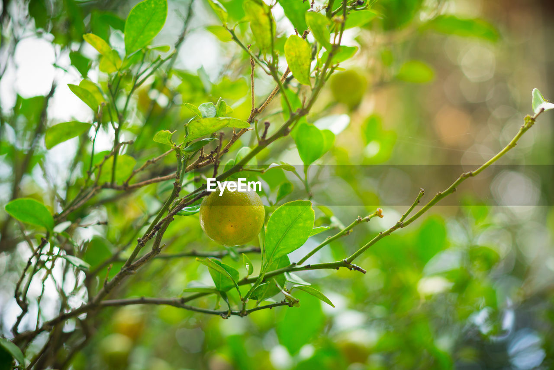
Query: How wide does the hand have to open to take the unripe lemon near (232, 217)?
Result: Around 0.043 m
